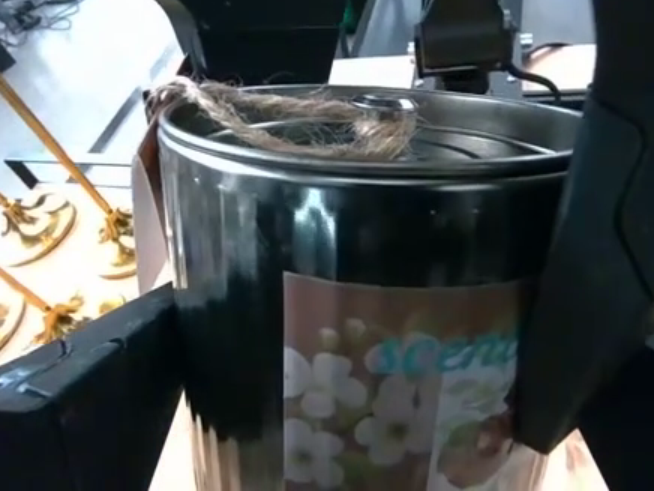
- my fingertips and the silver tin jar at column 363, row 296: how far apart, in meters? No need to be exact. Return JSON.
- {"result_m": 0.05}
